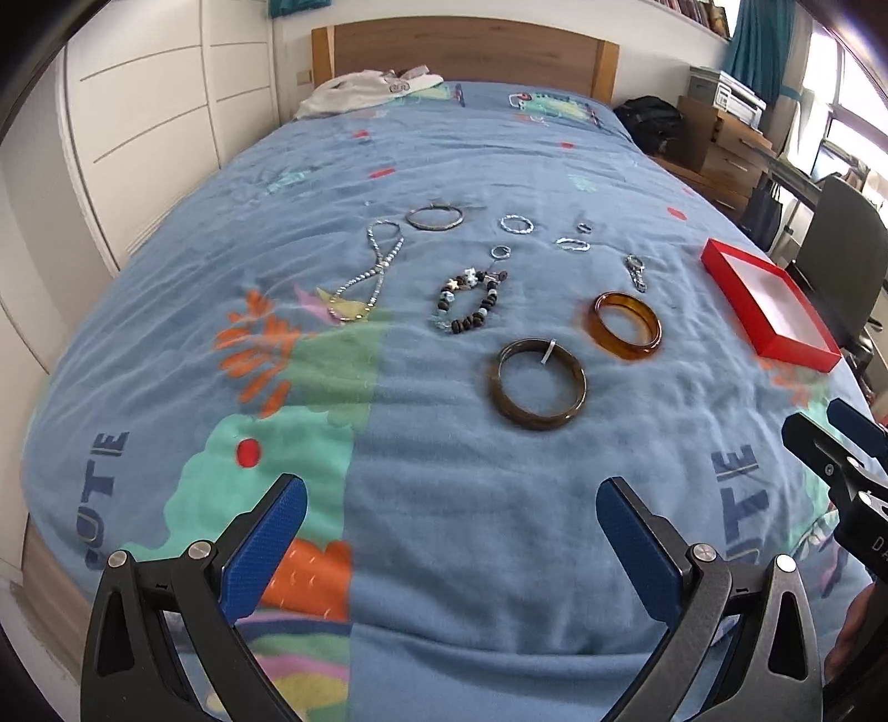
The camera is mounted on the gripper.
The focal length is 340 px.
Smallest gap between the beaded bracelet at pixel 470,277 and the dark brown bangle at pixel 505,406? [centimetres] 4.6
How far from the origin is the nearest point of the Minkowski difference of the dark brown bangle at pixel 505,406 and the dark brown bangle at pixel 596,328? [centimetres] 6.0
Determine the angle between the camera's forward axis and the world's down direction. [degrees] 39
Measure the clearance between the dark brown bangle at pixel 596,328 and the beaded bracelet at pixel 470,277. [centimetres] 8.2
